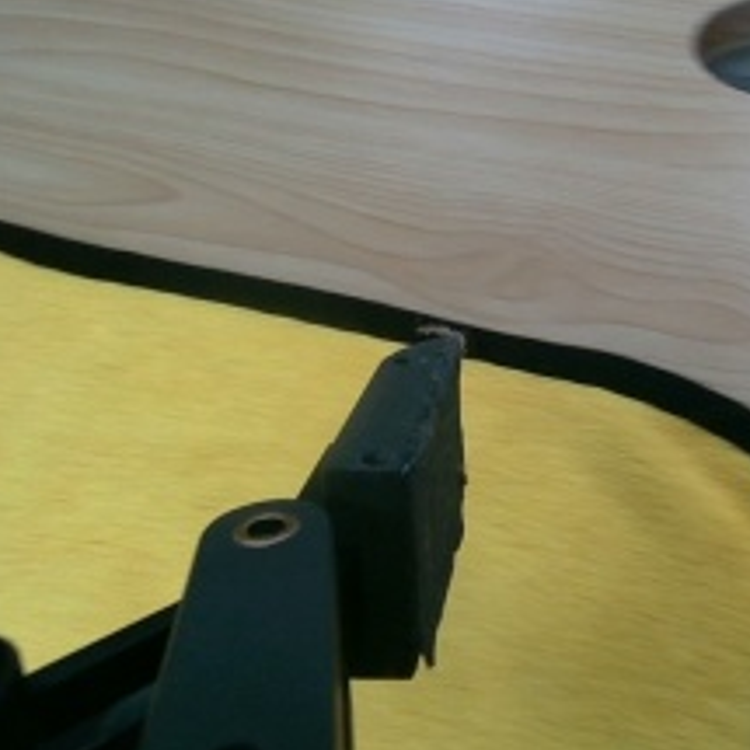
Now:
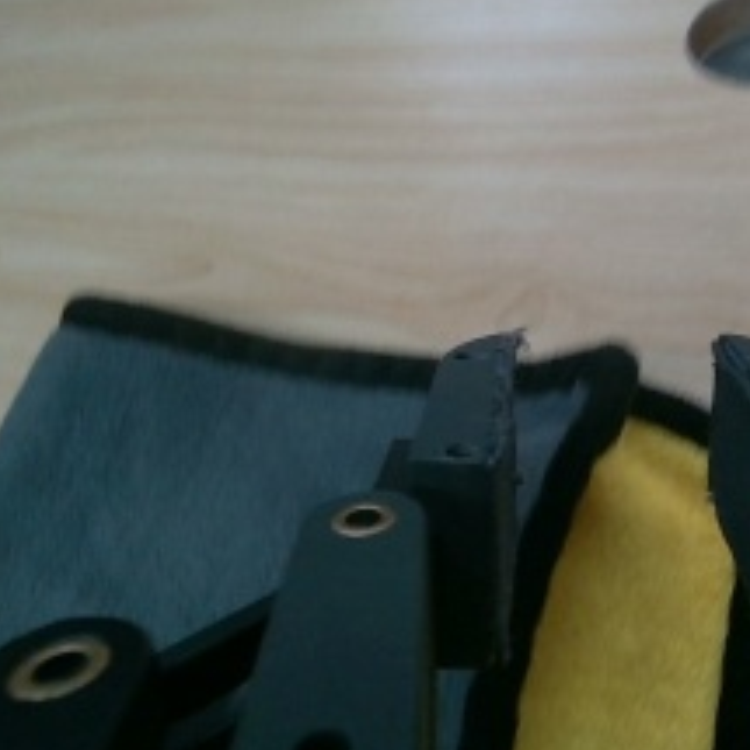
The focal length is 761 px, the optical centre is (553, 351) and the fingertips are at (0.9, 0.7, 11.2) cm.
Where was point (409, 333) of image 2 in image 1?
[398, 286]
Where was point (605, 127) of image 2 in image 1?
[608, 111]
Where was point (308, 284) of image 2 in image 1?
[283, 226]
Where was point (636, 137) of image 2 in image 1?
[640, 126]
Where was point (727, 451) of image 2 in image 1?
out of view
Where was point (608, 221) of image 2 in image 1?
[610, 203]
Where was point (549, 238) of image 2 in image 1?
[548, 212]
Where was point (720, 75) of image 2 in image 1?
[721, 79]
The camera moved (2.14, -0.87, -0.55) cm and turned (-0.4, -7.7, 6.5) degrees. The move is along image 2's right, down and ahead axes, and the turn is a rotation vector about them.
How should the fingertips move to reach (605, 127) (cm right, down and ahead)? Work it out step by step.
In image 1: (608, 111)
Lens distortion: small
Without the rotation = (608, 111) rotated by (0.4, 7.7, -6.5) degrees = (684, 90)
Shift in x = 684 − 605 = 79 px
Pixels from centre = 684 − 553 = 131 px
Depth = (focal length × move right − pixels from centre × move ahead) / shift = (761 × 2.14 − 131 × (-0.55)) / 79 = (1628.54 − (-72.05)) / 79 = 1700.59 / 79 = 21.5 cm
Right of the camera = (x − centre x) × depth / focal length = (605 − 553) × 21.5 / 761 = 1.5 cm
Down from the camera = (y − centre y) × depth / focal length = (127 − 351) × 21.5 / 761 = -6.3 cm
Offset = (right, down, depth) − fingertips = (1.5, -6.3, 21.5) − (0.9, 0.7, 11.2) = (0.6, -7.0, 10.3) cm
Is that point where the fingertips would close? no
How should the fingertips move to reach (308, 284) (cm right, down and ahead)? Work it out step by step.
In image 1: (283, 226)
Lens distortion: small
Without the rotation = (283, 226) rotated by (0.4, 7.7, -6.5) degrees = (381, 250)
Shift in x = 381 − 308 = 73 px
Pixels from centre = 381 − 553 = -172 px
Depth = (focal length × move right − pixels from centre × move ahead) / shift = (761 × 2.14 − (-172) × (-0.55)) / 73 = (1628.54 − 94.6) / 73 = 1533.94 / 73 = 21.0 cm
Right of the camera = (x − centre x) × depth / focal length = (308 − 553) × 21.0 / 761 = -6.8 cm
Down from the camera = (y − centre y) × depth / focal length = (284 − 351) × 21.0 / 761 = -1.8 cm
Offset = (right, down, depth) − fingertips = (-6.8, -1.8, 21.0) − (0.9, 0.7, 11.2) = (-7.7, -2.5, 9.8) cm
Is that point where the fingertips would close? no
